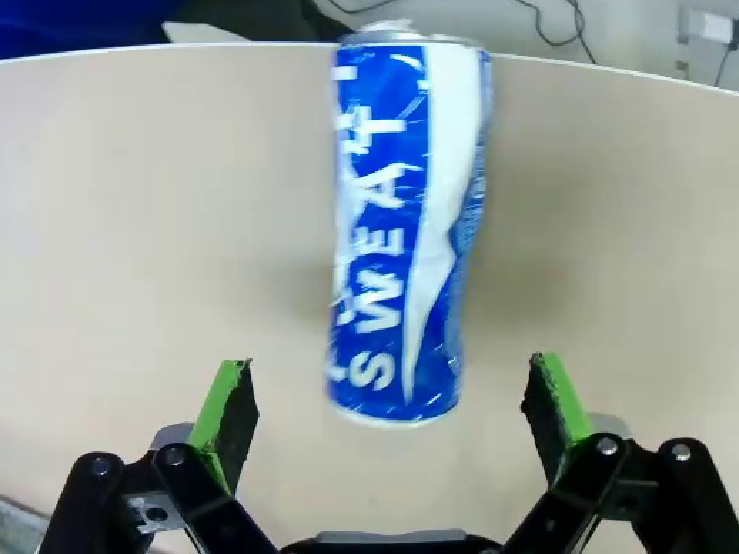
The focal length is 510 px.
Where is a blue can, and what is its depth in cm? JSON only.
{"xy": [413, 107], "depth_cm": 14.5}
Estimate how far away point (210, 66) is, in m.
0.201
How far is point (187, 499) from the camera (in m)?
0.098
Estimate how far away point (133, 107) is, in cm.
21.0
